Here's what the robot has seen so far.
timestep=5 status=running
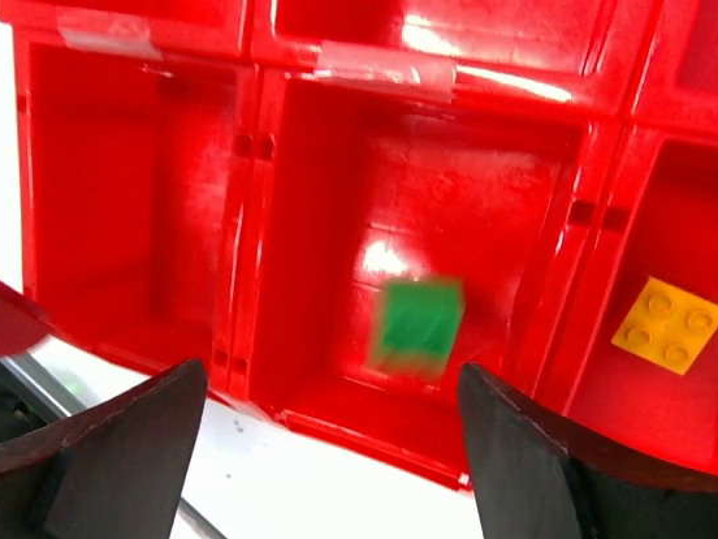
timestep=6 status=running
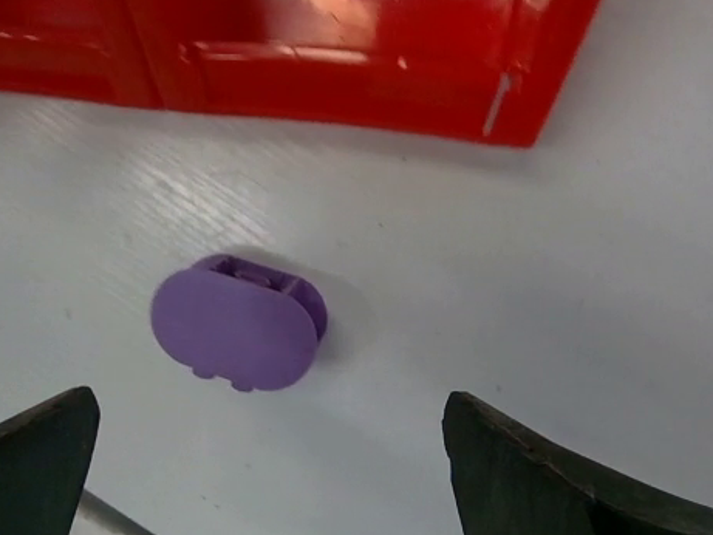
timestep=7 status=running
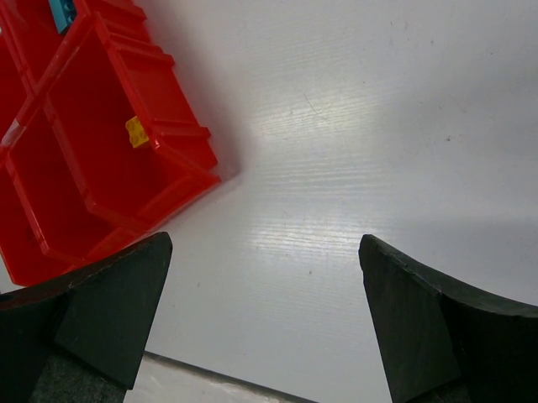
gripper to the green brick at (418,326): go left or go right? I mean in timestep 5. With respect to the fingers, the green brick at (418,326) is located on the right.
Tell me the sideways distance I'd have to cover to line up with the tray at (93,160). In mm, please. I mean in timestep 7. The lateral move that lines the hand up with the tray at (93,160) is 187 millimetres to the left.
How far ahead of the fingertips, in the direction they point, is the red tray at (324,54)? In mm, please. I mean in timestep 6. Ignoring sideways offset, the red tray at (324,54) is ahead of the fingertips along the approach axis by 91 millimetres.
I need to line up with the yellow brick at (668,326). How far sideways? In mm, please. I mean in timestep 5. Measured sideways from the fingers, the position of the yellow brick at (668,326) is 137 millimetres to the right.
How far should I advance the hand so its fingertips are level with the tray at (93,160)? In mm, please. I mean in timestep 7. The approach depth from the fingertips to the tray at (93,160) is about 169 millimetres.
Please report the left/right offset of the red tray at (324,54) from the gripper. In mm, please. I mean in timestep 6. The TCP must translate sideways to align with the red tray at (324,54), by 15 millimetres to the right.
